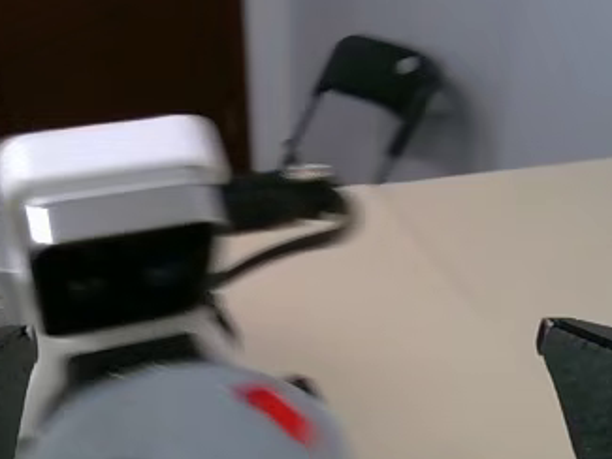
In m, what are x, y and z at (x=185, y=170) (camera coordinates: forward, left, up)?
(0.154, 0.025, 0.012)

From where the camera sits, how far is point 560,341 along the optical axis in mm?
100

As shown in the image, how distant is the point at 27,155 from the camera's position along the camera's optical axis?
148mm

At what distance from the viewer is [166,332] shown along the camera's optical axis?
0.590 ft

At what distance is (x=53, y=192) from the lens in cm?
14.4

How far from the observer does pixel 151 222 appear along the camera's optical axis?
0.148m

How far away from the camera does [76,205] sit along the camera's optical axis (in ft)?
0.472

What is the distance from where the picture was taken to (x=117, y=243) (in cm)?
14.9

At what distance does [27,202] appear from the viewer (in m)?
0.143

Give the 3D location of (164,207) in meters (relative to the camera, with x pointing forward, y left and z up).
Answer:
(0.150, 0.029, 0.004)

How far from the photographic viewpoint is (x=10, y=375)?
3.43 inches
